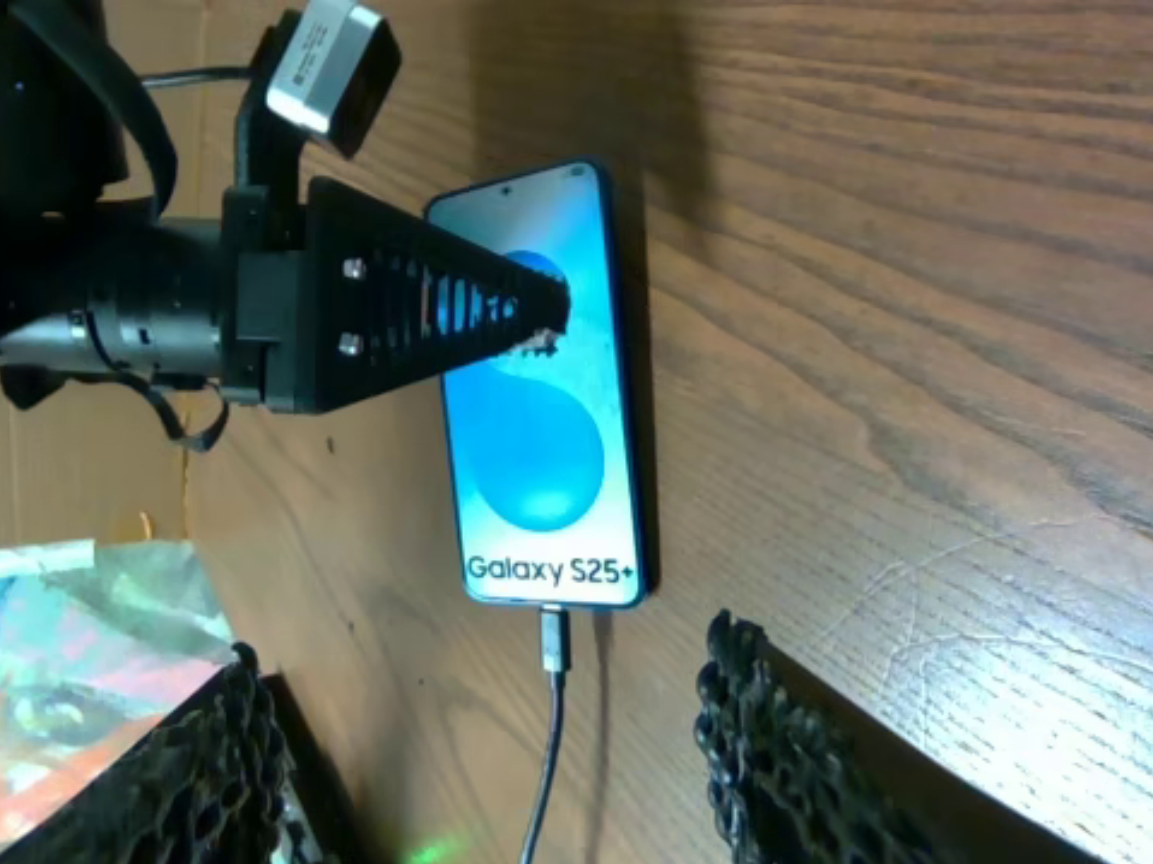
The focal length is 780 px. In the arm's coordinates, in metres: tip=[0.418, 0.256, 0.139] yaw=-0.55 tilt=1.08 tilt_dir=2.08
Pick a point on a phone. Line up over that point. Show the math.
Phone: at (542, 436)
Going straight down, the gripper lands at: (1031, 595)
Offset right in the image ≈ -0.145 m
Offset up in the image ≈ 0.037 m
Image right, in the arm's axes = (cos(yaw), sin(yaw)) = (cos(-0.55), sin(-0.55)) = (0.853, -0.523)
Image up, in the arm's axes = (-sin(yaw), cos(yaw)) = (0.523, 0.853)
Move = offset right × image right + offset up × image up = -0.145 × (0.853, -0.523) + 0.037 × (0.523, 0.853) = (-0.104, 0.107) m
Goal = tip + move = (0.418, 0.256) + (-0.104, 0.107) = (0.314, 0.363) m
Length of the move = √((-0.104)² + 0.107²) = 0.149 m
Lined up before the move (within 0.02 m)? 0.149 ≥ 0.02, so no
